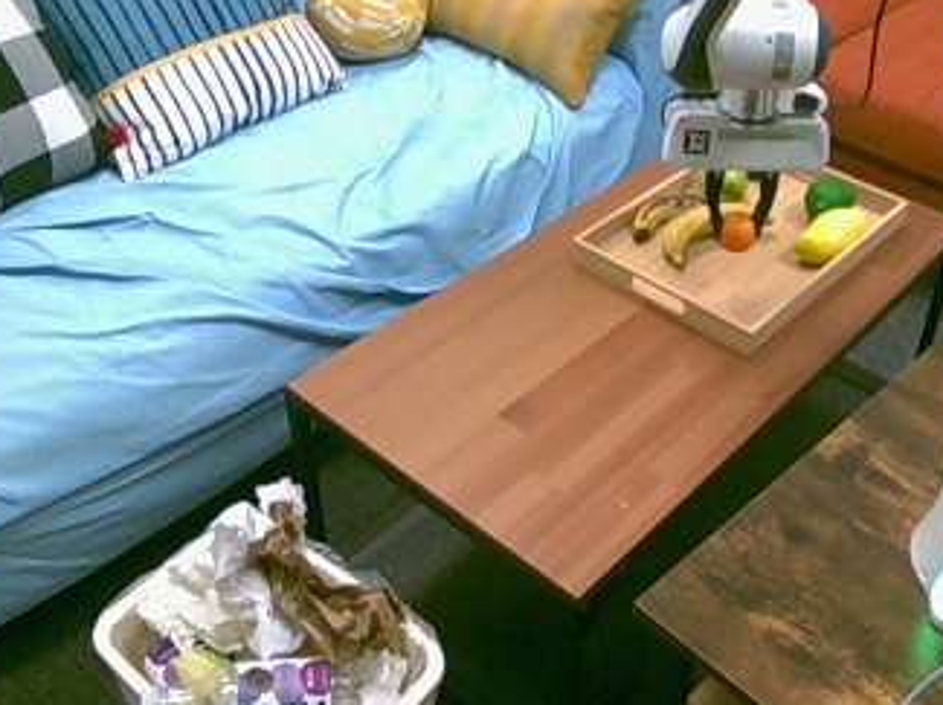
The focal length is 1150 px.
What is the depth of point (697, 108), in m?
1.386
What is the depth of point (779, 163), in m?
1.399
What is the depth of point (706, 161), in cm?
139.9
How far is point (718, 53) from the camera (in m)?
1.209
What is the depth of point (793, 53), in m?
1.223
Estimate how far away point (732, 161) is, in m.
1.398
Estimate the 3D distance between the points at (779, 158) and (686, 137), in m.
0.117
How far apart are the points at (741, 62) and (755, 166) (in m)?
0.211
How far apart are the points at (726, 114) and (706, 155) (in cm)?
5.9
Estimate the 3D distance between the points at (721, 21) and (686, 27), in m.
0.059
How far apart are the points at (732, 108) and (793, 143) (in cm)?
9.4
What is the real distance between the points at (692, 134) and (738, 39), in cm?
19.3
